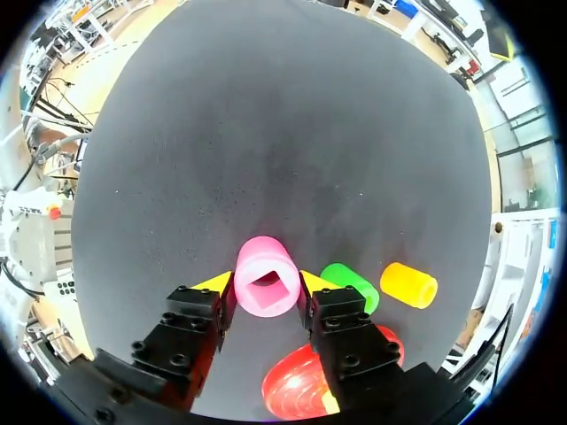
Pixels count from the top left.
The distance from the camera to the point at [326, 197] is 5.6 in.
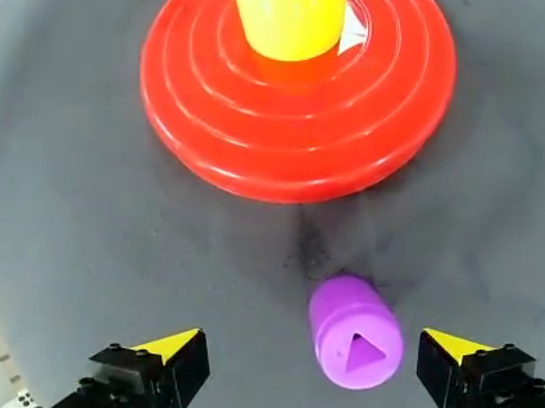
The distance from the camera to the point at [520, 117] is 4.8 in.
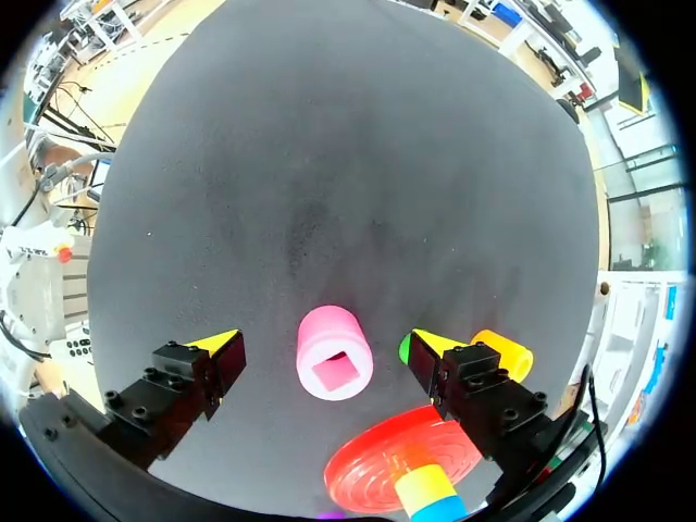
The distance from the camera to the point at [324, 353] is 3.5 in.
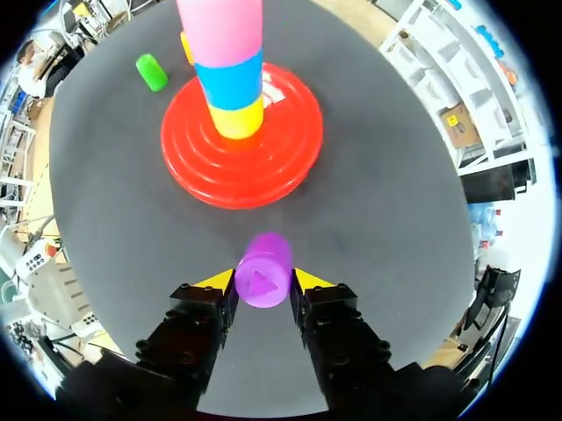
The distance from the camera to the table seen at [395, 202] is 7.4 in.
